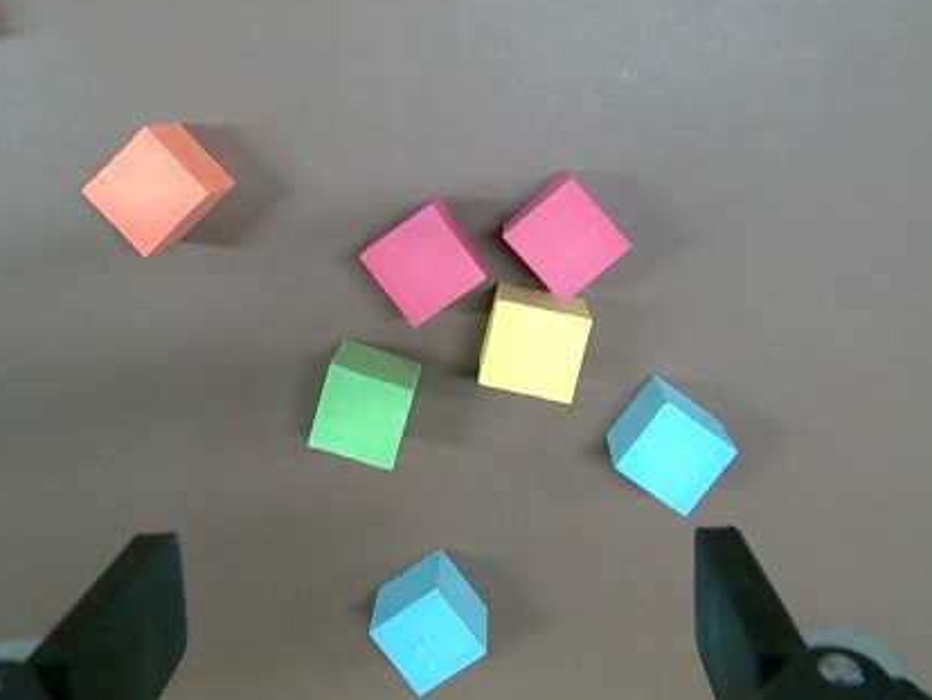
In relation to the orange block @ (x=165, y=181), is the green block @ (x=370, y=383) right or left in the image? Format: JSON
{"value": "right"}

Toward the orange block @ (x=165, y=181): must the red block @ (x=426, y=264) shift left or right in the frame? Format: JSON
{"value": "left"}

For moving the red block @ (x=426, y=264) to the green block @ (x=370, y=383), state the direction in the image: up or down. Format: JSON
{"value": "down"}

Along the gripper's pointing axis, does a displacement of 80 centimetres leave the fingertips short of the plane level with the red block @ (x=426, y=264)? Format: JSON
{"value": false}

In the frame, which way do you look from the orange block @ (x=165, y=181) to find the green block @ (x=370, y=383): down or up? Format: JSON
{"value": "down"}

